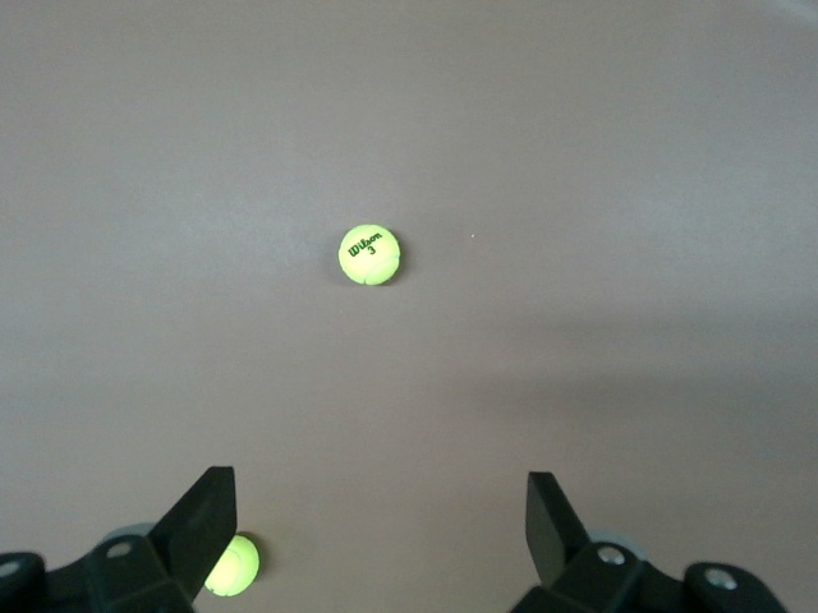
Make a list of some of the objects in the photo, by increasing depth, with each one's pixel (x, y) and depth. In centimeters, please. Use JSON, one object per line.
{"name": "yellow tennis ball", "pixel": [370, 254], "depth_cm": 53.7}
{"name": "yellow tennis ball", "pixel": [238, 566], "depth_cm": 58.7}

